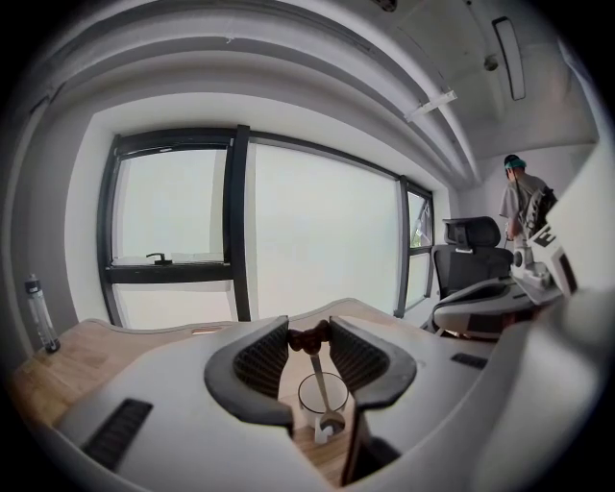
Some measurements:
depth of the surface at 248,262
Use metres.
Roughly 0.886 metres.
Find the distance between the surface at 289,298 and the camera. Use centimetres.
That's 101.2 centimetres.
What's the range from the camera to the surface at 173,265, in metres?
The depth is 0.660 metres.
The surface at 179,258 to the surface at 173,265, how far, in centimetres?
I get 6.2 centimetres.
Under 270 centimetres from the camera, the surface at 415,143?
Yes
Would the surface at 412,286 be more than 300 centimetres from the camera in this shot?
No
